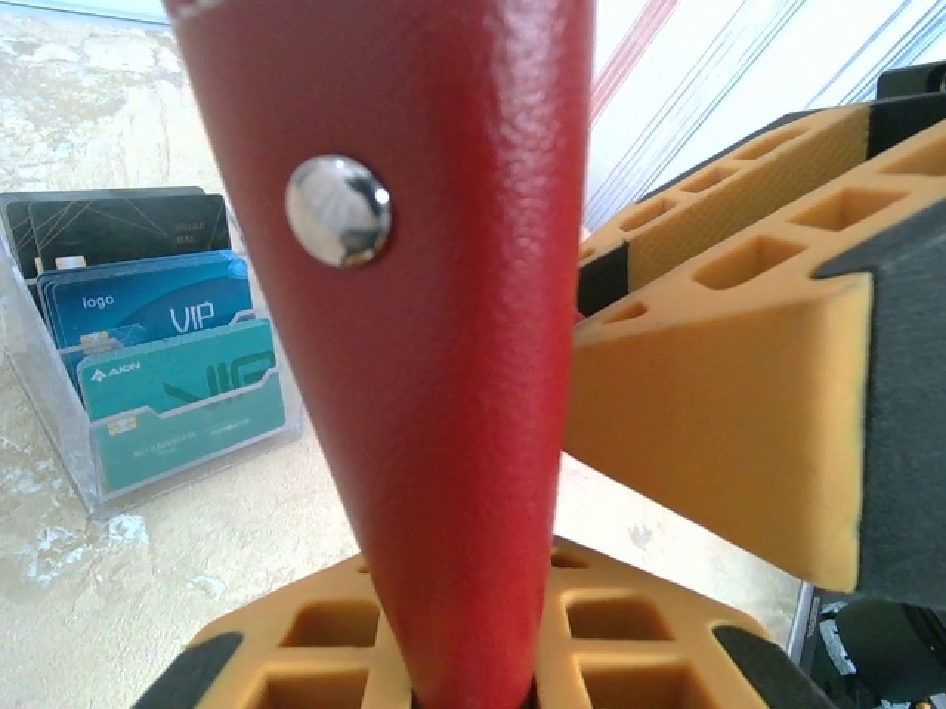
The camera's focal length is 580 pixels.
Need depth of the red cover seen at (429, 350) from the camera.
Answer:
3.6 centimeters.
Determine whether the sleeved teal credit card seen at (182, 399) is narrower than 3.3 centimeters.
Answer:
No.
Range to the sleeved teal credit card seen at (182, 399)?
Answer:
25.8 centimeters.
